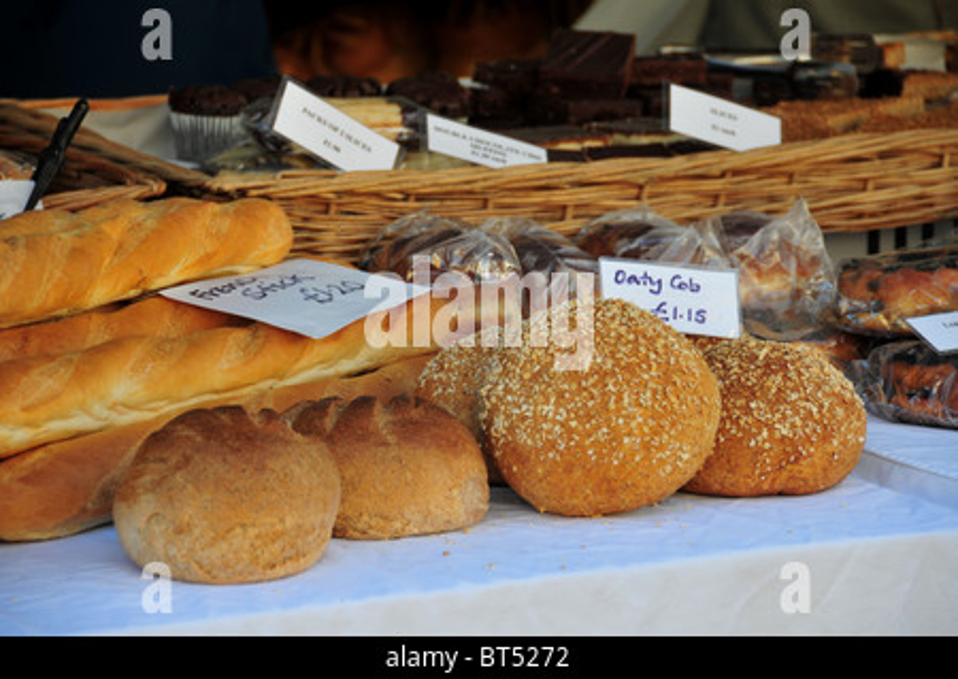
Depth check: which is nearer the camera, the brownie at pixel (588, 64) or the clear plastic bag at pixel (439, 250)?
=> The clear plastic bag, by the look of it.
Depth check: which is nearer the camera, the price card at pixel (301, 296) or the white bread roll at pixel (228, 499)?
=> The white bread roll, by the look of it.
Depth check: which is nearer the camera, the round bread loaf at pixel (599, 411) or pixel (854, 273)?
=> The round bread loaf at pixel (599, 411), by the look of it.
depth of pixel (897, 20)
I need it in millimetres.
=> Depth: 2623 millimetres.
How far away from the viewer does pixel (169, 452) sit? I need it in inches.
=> Around 43.9 inches.
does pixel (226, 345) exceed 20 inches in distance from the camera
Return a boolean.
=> True
